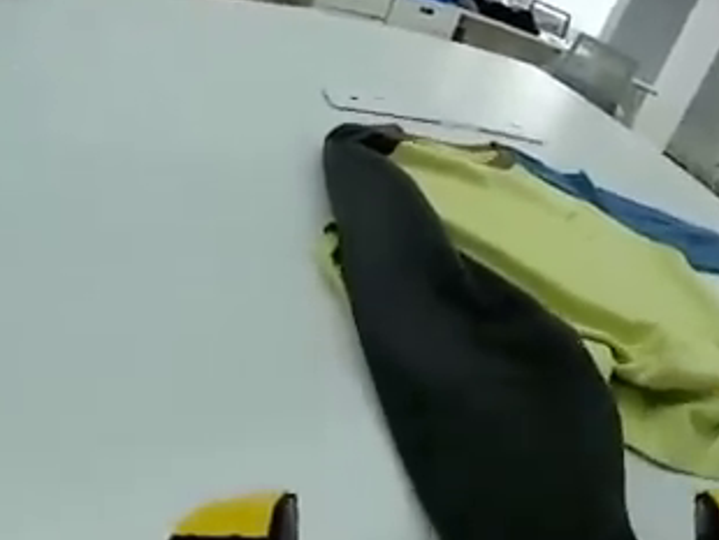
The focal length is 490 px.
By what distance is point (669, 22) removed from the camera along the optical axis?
322.8cm

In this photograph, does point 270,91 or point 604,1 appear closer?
point 270,91

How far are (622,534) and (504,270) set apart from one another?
178mm

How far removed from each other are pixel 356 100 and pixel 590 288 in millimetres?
321

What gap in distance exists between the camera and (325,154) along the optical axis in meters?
0.359

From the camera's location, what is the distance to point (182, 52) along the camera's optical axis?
511mm

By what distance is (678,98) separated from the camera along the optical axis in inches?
141.94

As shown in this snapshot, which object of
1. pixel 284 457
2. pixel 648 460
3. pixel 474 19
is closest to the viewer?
pixel 284 457

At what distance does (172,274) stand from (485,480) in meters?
0.172

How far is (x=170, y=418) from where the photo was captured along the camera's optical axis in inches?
6.74

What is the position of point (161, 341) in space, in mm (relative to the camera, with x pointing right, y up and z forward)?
(-87, -29, 198)

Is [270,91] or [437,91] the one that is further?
[437,91]

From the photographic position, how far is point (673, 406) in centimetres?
21.7

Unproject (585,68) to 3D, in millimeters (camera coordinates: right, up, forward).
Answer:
(1324, 1283, 2614)

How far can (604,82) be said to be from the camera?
2.557 metres

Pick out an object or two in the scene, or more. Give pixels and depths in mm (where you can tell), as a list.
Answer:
- dark sleeve [481,420]: 192 mm
- white table [28,258]

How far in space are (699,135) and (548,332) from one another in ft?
17.283

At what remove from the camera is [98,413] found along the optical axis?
16.3 cm
